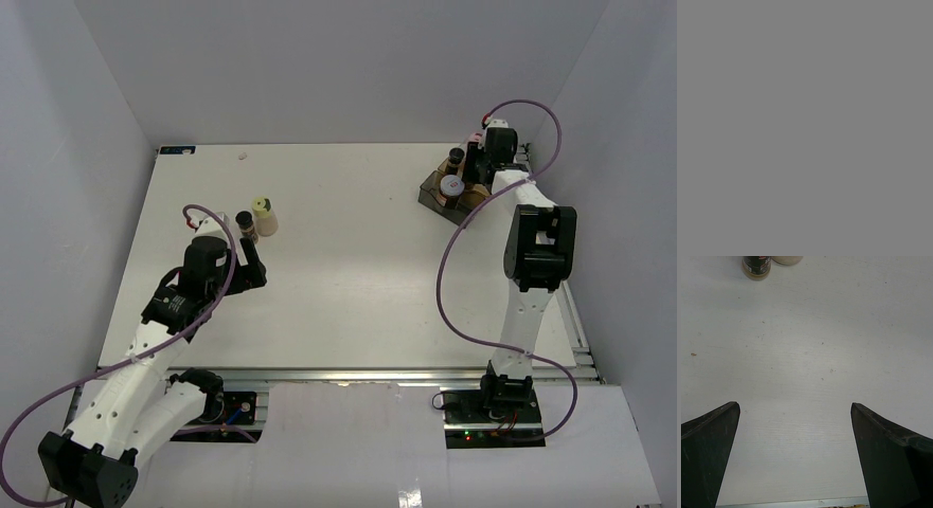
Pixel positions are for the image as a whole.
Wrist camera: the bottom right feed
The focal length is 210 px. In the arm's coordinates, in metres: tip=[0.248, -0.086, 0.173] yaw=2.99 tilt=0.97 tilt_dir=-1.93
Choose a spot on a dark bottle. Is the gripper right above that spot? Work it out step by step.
Dark bottle: at (756, 265)
Where the gripper would land: (768, 400)
Gap right in the image: about -0.022 m
Gap up in the image: about 0.175 m
Image right, in the arm's axes = (cos(yaw), sin(yaw)) = (cos(2.99), sin(2.99)) = (-0.989, 0.151)
Image up, in the arm's axes = (-sin(yaw), cos(yaw)) = (-0.151, -0.989)
Move = gap right * image right + gap up * image up = -0.022 * (-0.989, 0.151) + 0.175 * (-0.151, -0.989) = (-0.005, -0.176) m
Target = tip + move = (0.248, -0.086) + (-0.005, -0.176) = (0.243, -0.262) m
Distance to move = sqrt((-0.005)^2 + (-0.176)^2) = 0.176 m
Lined up (within 0.02 m)? 0.176 >= 0.02, so no
